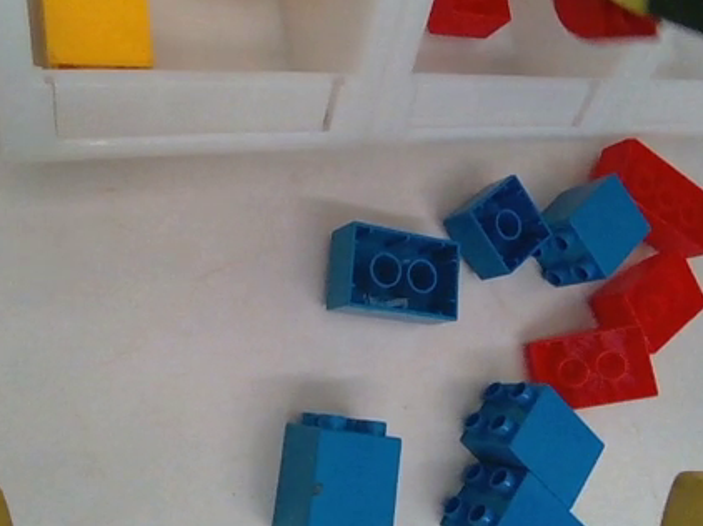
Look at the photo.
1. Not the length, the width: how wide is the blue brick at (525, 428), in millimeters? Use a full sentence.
The blue brick at (525, 428) is roughly 33 millimeters across.
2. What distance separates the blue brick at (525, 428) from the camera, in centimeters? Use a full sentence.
The blue brick at (525, 428) appears at a camera distance of 25 centimeters.
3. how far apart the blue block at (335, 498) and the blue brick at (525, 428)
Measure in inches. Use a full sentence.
Going straight from the blue block at (335, 498) to the blue brick at (525, 428) covers 3 inches.
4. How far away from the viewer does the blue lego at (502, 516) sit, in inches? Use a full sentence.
The blue lego at (502, 516) appears at a camera distance of 9 inches.
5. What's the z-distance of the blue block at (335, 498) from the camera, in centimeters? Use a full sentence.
Along the camera's viewing axis, the blue block at (335, 498) is 21 centimeters out.
